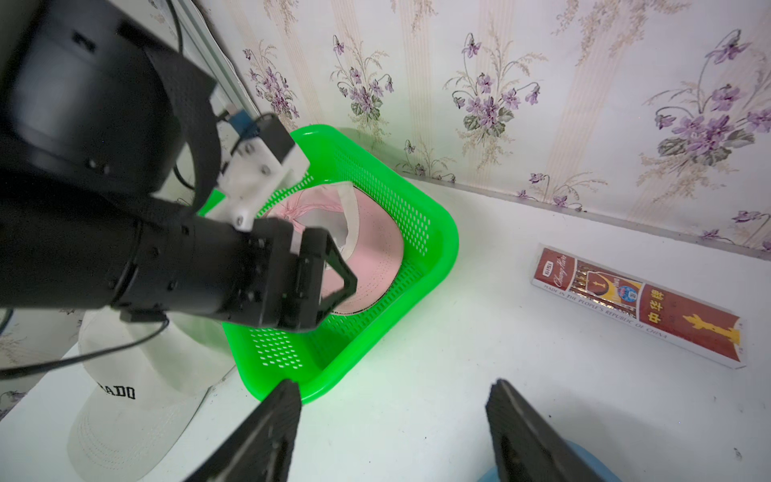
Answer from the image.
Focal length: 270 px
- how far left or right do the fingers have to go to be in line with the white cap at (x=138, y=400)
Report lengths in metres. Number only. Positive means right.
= -0.304
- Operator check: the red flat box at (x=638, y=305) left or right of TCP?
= right
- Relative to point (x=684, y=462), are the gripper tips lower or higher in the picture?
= higher
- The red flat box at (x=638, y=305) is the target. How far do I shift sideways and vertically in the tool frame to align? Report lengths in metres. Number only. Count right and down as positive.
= 0.276, 0.107
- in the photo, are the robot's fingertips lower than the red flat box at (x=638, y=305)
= yes
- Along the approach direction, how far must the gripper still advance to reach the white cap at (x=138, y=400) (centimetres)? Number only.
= 14.5
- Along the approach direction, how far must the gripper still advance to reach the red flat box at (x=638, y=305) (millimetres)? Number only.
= 178
